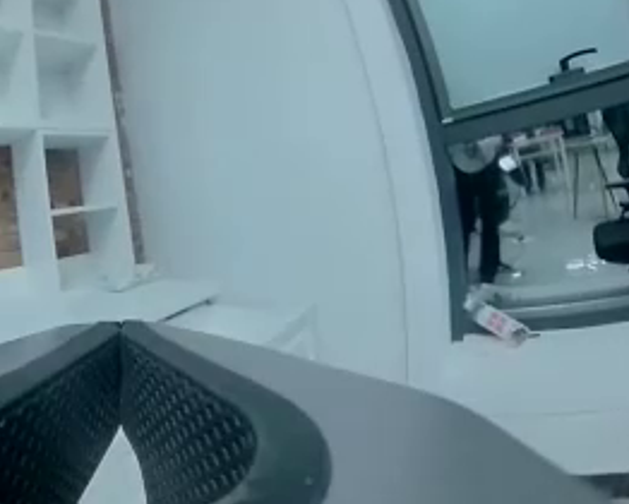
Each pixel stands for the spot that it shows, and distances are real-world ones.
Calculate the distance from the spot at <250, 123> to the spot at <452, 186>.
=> 66.5cm
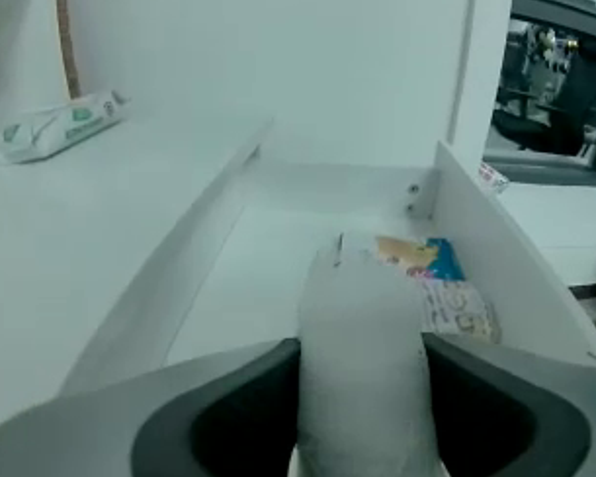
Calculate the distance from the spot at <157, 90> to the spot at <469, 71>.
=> 75.6cm
